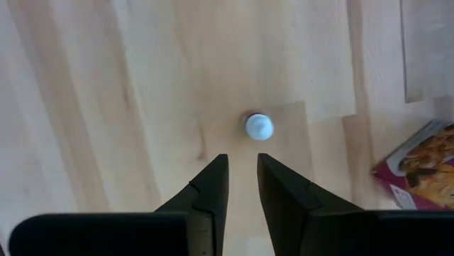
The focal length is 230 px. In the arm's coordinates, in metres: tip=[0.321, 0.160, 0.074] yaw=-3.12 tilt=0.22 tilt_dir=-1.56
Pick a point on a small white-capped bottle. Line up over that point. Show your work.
Small white-capped bottle: pixel (259, 126)
Where the gripper would land: (237, 135)
Offset right in the picture ≈ 0.012 m
Offset up in the picture ≈ 0.012 m
Picture right, in the arm's axes = (cos(yaw), sin(yaw)) = (cos(-3.12), sin(-3.12)) = (-1.000, -0.022)
Picture up, in the arm's axes = (-sin(yaw), cos(yaw)) = (0.022, -1.000)
Move = offset right * picture right + offset up * picture up = 0.012 * (-1.000, -0.022) + 0.012 * (0.022, -1.000) = (-0.012, -0.012) m
New position = tip + move = (0.321, 0.160) + (-0.012, -0.012) = (0.309, 0.148) m
Distance to move = sqrt((-0.012)^2 + (-0.012)^2) = 0.017 m
Lined up before the move (within 0.02 m)? 0.017 < 0.02, so yes
